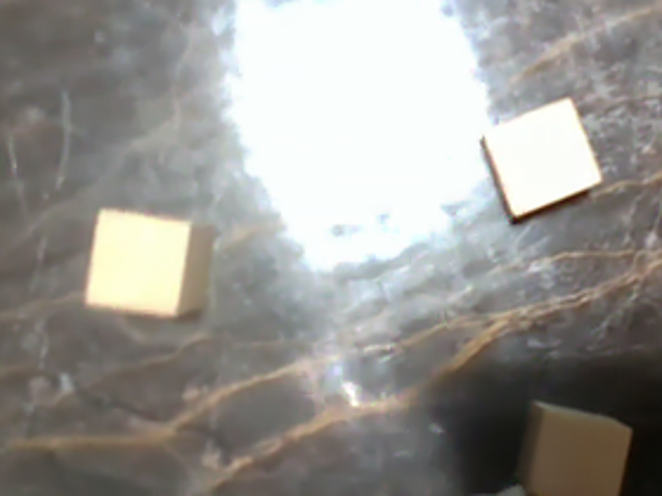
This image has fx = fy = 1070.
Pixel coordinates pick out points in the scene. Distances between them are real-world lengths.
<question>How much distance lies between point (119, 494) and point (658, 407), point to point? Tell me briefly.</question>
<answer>Looks like 12.5 cm.</answer>
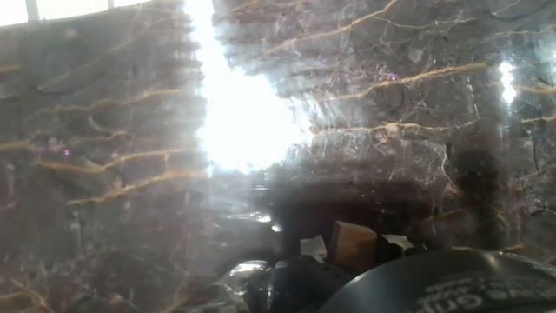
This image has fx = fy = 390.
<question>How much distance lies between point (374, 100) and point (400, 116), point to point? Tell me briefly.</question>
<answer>Looks like 1.7 cm.</answer>
